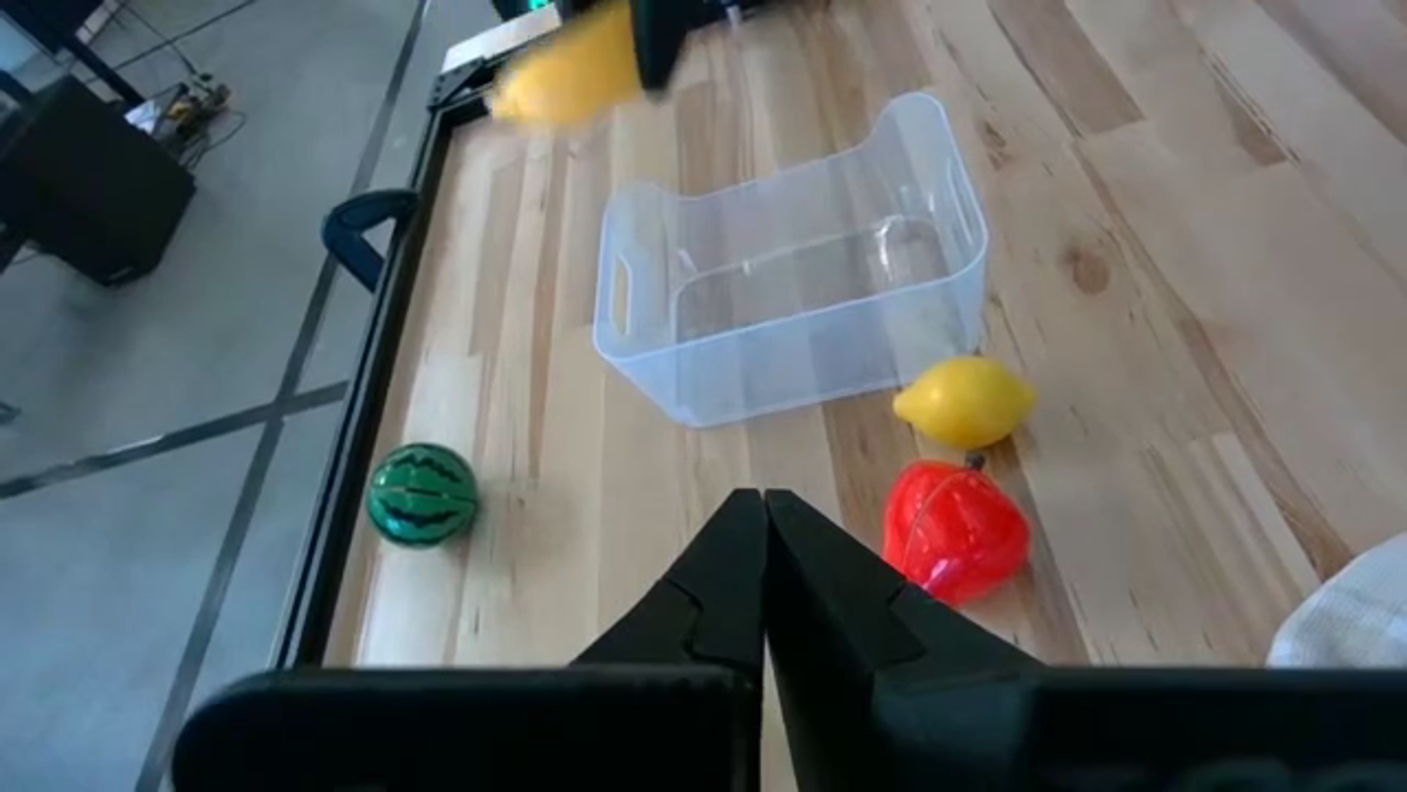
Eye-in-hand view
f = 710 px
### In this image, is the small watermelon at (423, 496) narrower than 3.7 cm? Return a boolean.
False

